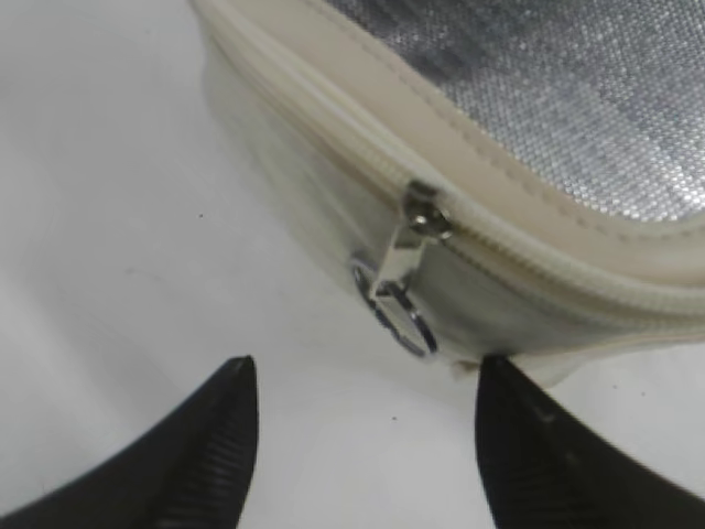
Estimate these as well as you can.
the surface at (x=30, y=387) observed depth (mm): 235
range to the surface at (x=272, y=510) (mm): 211
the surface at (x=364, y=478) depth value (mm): 212
